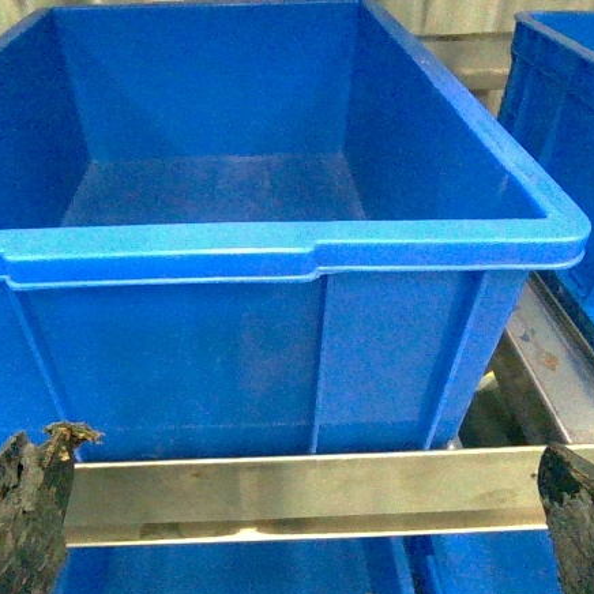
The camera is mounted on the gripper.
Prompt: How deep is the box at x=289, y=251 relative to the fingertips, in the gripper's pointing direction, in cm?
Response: approximately 11.6 centimetres

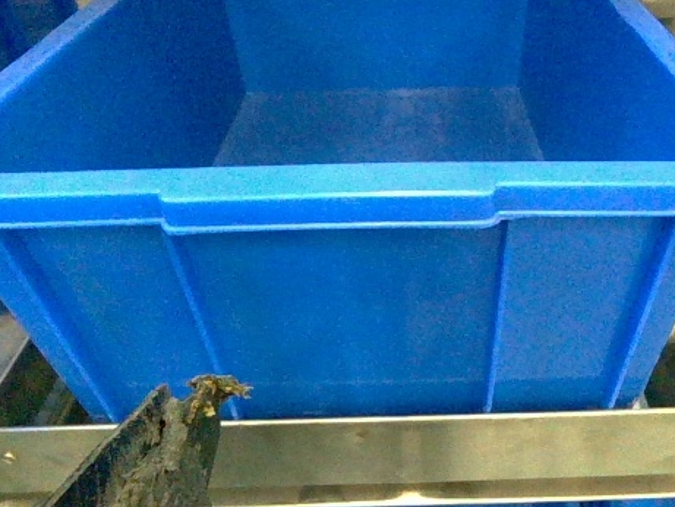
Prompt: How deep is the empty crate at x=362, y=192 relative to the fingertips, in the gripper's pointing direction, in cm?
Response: approximately 11.5 centimetres

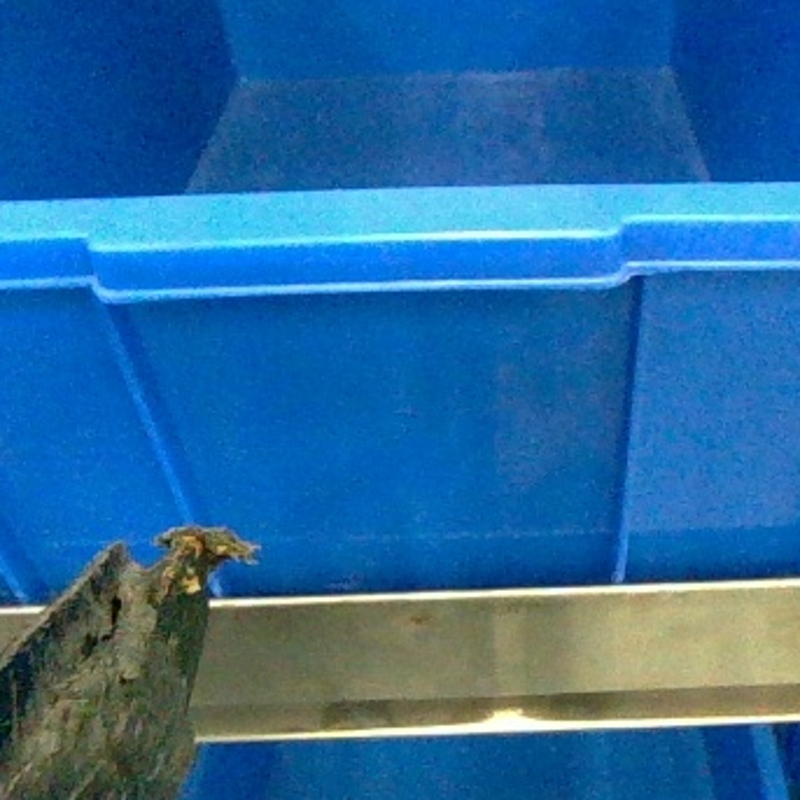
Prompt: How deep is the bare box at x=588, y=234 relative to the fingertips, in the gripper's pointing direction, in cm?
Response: approximately 11.6 centimetres

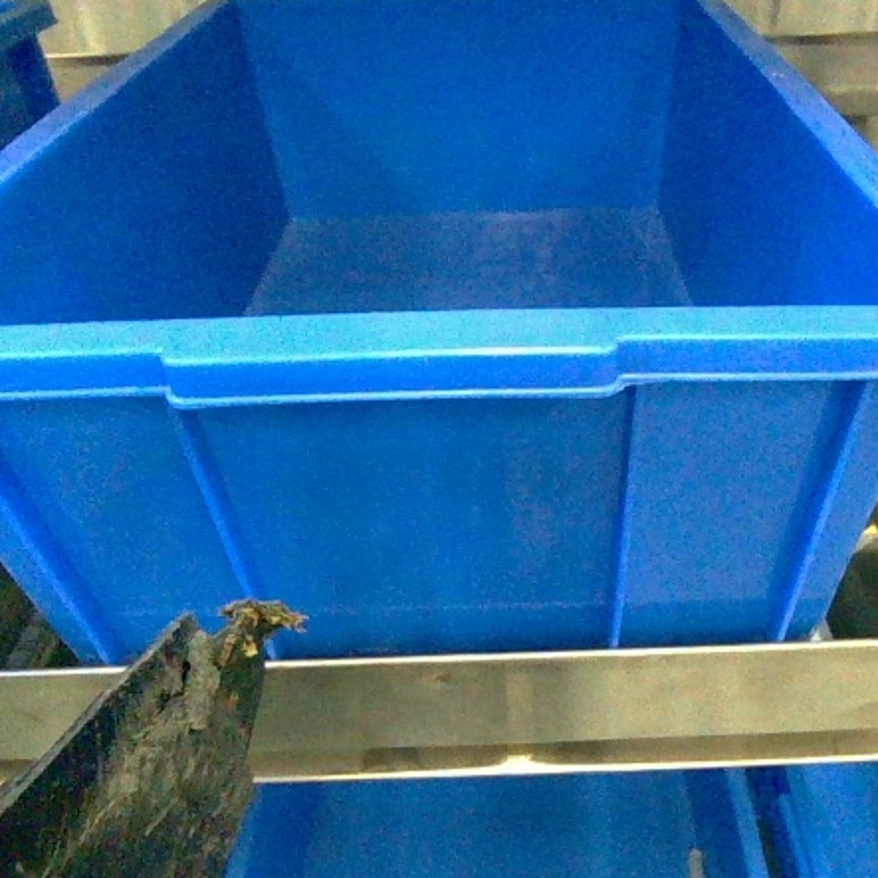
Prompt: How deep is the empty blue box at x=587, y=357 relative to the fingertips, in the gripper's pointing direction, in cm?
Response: approximately 11.7 centimetres

